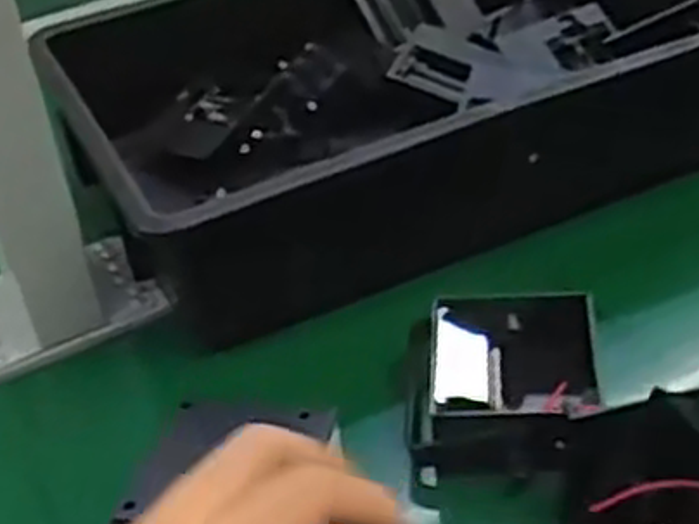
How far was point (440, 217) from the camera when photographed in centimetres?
65.8

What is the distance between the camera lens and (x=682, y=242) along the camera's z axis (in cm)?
69.0

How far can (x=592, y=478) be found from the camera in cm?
47.8

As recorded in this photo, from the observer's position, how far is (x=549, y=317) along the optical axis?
0.59m

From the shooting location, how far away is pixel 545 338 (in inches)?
22.95

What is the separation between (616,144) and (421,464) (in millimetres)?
250

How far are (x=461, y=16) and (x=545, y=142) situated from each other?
0.20 m

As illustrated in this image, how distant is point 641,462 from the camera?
47.0 centimetres

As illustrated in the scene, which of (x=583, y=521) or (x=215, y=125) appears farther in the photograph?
(x=215, y=125)

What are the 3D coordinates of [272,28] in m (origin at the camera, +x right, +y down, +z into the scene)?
(-0.055, -0.168, 0.838)

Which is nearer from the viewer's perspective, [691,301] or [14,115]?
[14,115]

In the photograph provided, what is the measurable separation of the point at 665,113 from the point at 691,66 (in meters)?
0.03

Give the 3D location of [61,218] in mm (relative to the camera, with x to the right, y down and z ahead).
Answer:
(-151, -23, 610)

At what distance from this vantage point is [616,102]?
2.206 ft

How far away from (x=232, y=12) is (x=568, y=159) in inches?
11.52

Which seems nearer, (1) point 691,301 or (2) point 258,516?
(2) point 258,516

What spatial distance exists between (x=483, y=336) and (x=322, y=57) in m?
0.30

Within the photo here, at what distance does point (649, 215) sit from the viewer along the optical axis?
717mm

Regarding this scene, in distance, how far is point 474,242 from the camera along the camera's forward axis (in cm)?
67.1

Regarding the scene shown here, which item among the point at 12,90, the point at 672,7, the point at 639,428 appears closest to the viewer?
the point at 639,428

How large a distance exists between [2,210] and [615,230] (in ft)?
1.17

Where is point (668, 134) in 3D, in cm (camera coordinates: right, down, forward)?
(19.6, -7.9, 71.2)

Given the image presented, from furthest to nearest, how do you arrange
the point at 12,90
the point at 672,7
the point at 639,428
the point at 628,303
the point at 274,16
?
the point at 274,16 > the point at 672,7 > the point at 628,303 > the point at 12,90 > the point at 639,428
